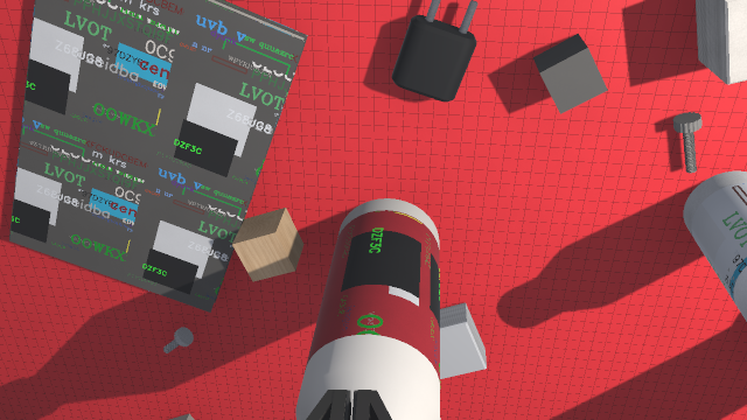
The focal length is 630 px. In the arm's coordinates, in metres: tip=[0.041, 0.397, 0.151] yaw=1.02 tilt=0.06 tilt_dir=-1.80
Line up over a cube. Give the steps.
Cube: at (269, 244)
Spot straight below the gripper: (401, 72)
Gap right in the picture ≈ -0.083 m
Gap up in the picture ≈ -0.108 m
Picture right, in the arm's axes = (cos(yaw), sin(yaw)) = (cos(1.02), sin(1.02)) = (0.523, 0.852)
Picture up, in the arm's axes = (-sin(yaw), cos(yaw)) = (-0.852, 0.523)
Move = gap right · picture right + gap up · picture up = -0.083 · (0.523, 0.852) + (-0.108) · (-0.852, 0.523) = (0.049, -0.127) m
Target = tip + move = (0.041, 0.397) + (0.049, -0.127) = (0.090, 0.270) m
Length of the move = √(0.049² + (-0.127)²) = 0.136 m
Already lined up (within 0.02 m)? 0.136 ≥ 0.02, so no
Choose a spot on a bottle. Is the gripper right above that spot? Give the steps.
Bottle: at (381, 313)
Spot straight below the gripper: (401, 72)
Gap right in the picture ≈ -0.006 m
Gap up in the picture ≈ -0.090 m
Picture right, in the arm's axes = (cos(yaw), sin(yaw)) = (cos(1.02), sin(1.02)) = (0.523, 0.852)
Picture up, in the arm's axes = (-sin(yaw), cos(yaw)) = (-0.852, 0.523)
Move = gap right · picture right + gap up · picture up = -0.006 · (0.523, 0.852) + (-0.090) · (-0.852, 0.523) = (0.074, -0.052) m
Target = tip + move = (0.041, 0.397) + (0.074, -0.052) = (0.115, 0.345) m
Length of the move = √(0.074² + (-0.052)²) = 0.090 m
Lined up (within 0.02 m)? 0.090 ≥ 0.02, so no
